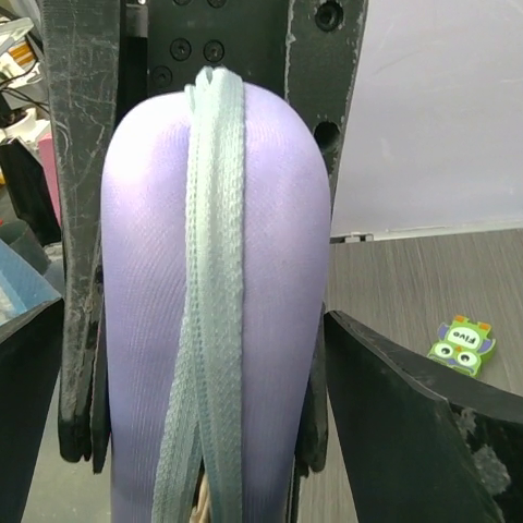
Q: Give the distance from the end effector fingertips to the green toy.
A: 17.6 inches
